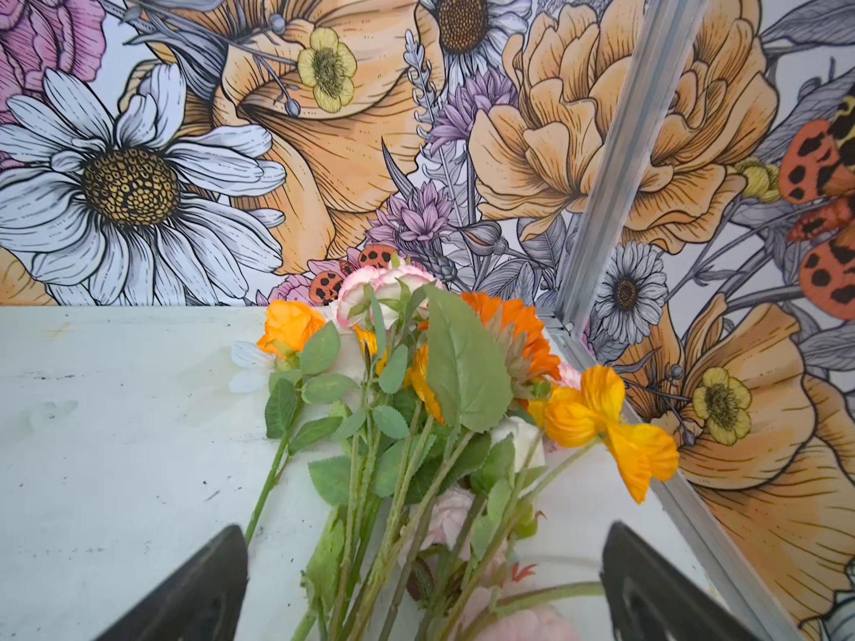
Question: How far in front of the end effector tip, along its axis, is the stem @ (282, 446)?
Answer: Roughly 16.0 cm

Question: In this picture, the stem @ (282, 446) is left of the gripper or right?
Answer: Left

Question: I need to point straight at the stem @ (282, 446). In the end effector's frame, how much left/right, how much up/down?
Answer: Left: 11.8 cm, down: 11.9 cm

